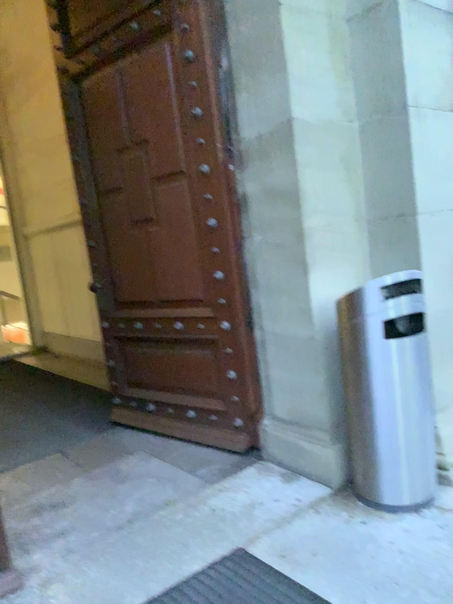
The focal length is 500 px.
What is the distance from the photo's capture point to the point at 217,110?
2.76 meters

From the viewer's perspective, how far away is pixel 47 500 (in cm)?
270

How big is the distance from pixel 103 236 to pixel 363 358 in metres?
2.22

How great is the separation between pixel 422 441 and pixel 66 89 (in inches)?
132

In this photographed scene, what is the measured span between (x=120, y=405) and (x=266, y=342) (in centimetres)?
152

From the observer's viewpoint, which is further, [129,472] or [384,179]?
[129,472]

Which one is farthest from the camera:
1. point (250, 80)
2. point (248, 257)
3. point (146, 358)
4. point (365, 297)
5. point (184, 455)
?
point (146, 358)

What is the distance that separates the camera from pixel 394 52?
94.5 inches

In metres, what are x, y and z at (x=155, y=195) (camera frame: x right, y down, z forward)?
(-0.45, -0.64, 3.21)

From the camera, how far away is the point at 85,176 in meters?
3.66

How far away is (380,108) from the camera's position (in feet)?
8.22

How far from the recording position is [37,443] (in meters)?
3.62

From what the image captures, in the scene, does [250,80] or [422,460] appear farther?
[250,80]

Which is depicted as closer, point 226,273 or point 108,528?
point 108,528

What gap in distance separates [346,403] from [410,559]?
69cm

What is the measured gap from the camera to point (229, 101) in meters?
2.71

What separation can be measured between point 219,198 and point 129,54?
116 cm

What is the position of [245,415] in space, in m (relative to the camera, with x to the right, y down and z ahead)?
(0.12, 0.71, 2.99)

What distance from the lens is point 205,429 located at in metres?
3.23

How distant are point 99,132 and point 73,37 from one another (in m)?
0.70

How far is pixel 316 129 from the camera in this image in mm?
2408

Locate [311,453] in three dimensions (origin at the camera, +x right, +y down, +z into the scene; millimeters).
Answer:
(433, 794, 2529)

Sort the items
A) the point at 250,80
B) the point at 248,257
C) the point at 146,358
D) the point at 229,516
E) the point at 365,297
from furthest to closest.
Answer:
the point at 146,358 > the point at 248,257 > the point at 250,80 > the point at 229,516 > the point at 365,297
